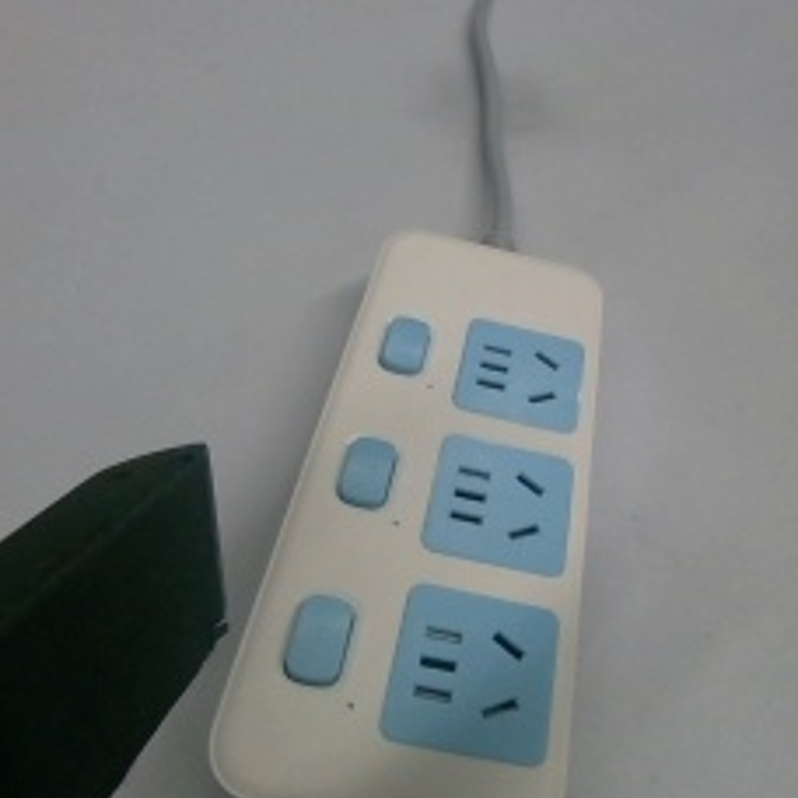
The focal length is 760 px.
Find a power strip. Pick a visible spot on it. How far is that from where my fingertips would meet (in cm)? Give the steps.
Where the fingertips would meet: pixel (579, 470), depth ≈ 11.4 cm
Power strip: pixel (439, 540), depth ≈ 18.1 cm
Forward = object depth - fingertip depth = 18.1 - 11.4 = 6.7 cm
Right of the fingertips ≈ -2.8 cm
Down from the fingertips ≈ 2.1 cm
Straight-line distance = √(forward² + right² + down²) = √(6.7² + (-2.8)² + 2.1²) = 7.6 cm
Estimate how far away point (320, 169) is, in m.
0.290
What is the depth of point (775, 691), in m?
0.206
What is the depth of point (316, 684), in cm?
15.8
